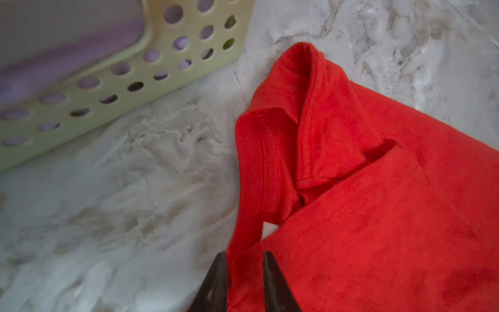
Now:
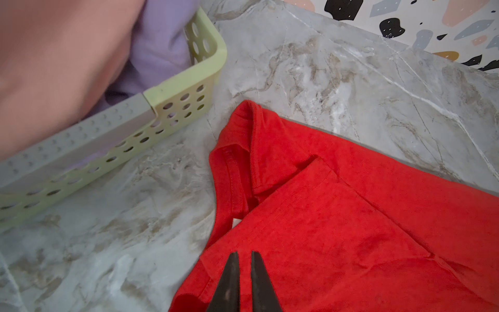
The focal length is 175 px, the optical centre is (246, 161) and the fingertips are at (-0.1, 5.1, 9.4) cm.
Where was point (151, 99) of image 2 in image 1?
out of view
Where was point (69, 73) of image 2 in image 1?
out of view
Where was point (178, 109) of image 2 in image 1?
[193, 33]
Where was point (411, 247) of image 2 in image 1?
out of view
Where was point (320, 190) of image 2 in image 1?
[401, 194]
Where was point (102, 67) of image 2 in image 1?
out of view
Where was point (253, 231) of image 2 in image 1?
[295, 244]
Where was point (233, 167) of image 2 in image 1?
[270, 145]
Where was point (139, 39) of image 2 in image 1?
out of view
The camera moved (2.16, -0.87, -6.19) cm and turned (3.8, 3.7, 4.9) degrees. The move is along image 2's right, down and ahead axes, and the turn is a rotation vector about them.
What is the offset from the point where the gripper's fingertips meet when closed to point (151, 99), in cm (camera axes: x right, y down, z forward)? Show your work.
In image 1: out of view, so can't triangulate
Depth ≈ 10.4 cm
Right of the camera ≈ -5.6 cm
Down from the camera ≈ -3.5 cm
From the fingertips = (right, down, depth) - fingertips = (-5.6, -3.5, 10.4) - (-0.1, 5.1, 9.4) = (-5.5, -8.6, 1.0) cm
Between the fingers? no
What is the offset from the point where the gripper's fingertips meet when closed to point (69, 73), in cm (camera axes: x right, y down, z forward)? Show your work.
In image 1: out of view, so can't triangulate
Depth ≈ 9.2 cm
Right of the camera ≈ -9.3 cm
Down from the camera ≈ -4.3 cm
From the fingertips = (right, down, depth) - fingertips = (-9.3, -4.3, 9.2) - (-0.1, 5.1, 9.4) = (-9.2, -9.4, -0.2) cm
Between the fingers? no
